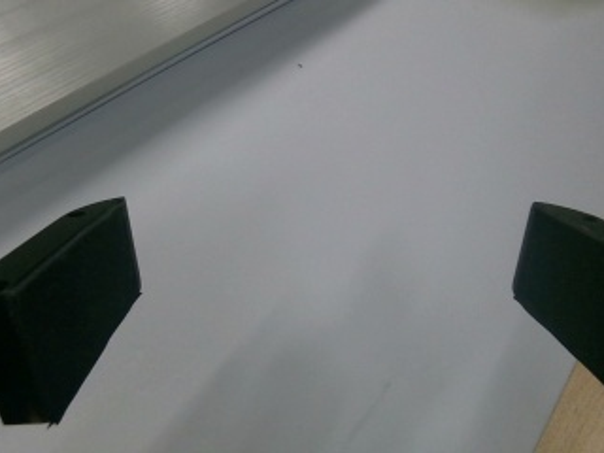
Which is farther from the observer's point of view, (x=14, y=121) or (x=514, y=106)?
(x=514, y=106)

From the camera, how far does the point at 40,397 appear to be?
63mm

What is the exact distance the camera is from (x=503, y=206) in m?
0.179

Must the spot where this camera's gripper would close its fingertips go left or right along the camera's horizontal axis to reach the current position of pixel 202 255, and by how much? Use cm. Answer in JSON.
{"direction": "left", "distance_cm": 4.8}

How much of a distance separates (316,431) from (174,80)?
192 millimetres

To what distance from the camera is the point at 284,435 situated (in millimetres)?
124

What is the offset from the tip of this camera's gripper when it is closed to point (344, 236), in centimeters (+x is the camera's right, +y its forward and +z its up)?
(0.8, 5.5, 0.2)

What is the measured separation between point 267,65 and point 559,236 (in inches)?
7.69

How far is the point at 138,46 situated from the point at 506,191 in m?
0.202

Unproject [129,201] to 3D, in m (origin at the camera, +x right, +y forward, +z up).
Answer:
(-0.075, 0.176, 0.011)

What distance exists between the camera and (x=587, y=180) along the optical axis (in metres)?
0.189

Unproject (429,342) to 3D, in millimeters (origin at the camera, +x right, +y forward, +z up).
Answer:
(44, 142, -40)

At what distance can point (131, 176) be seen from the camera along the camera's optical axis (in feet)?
0.606

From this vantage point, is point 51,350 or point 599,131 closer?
point 51,350

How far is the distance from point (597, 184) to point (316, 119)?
13.5cm

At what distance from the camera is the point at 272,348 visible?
139 millimetres

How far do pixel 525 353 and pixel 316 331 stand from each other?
0.072 meters

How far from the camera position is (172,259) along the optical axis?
0.523 feet

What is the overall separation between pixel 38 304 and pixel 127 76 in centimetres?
18.2

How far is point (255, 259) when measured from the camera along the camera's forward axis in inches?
6.32

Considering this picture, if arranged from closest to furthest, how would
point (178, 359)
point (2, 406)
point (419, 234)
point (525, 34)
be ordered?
point (2, 406) < point (178, 359) < point (419, 234) < point (525, 34)

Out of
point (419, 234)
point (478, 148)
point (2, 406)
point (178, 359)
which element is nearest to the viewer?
point (2, 406)

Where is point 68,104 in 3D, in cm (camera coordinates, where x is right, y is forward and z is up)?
(-11.4, 19.6, 5.9)

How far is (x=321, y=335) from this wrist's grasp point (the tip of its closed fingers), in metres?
0.044

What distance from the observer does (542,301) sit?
88mm

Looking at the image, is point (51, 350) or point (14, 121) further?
point (14, 121)

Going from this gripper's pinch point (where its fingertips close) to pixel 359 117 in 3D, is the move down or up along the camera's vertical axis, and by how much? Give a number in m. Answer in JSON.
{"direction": "up", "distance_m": 0.062}
